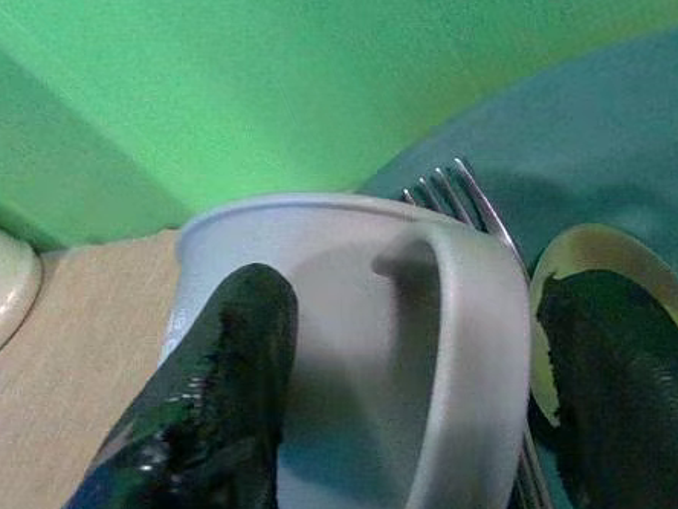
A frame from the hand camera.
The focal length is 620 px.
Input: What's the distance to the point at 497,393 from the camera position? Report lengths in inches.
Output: 3.3 inches.
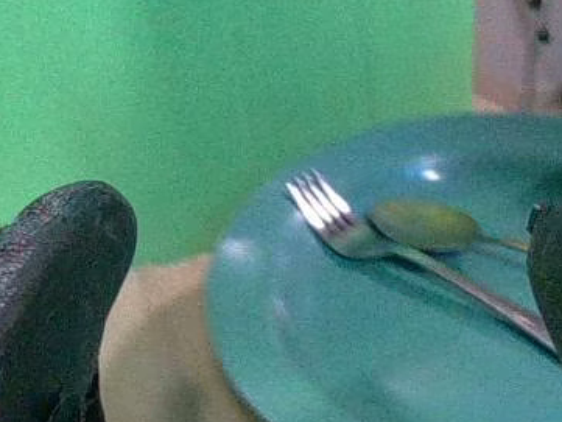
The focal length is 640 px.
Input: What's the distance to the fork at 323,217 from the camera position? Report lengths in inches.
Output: 11.8 inches.
